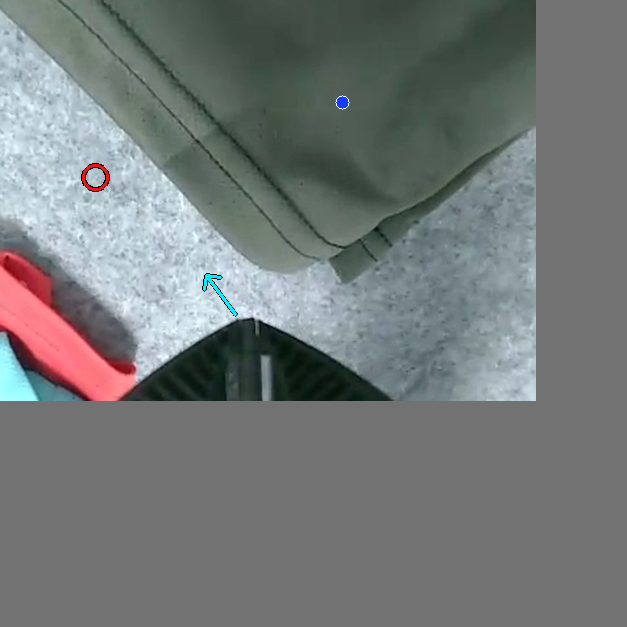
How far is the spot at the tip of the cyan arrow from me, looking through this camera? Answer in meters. 0.193 m or so.
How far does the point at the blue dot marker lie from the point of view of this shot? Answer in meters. I'd estimate 0.165 m.
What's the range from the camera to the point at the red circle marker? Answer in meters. Maybe 0.176 m.
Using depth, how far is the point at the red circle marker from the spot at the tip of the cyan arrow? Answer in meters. Close to 0.046 m.
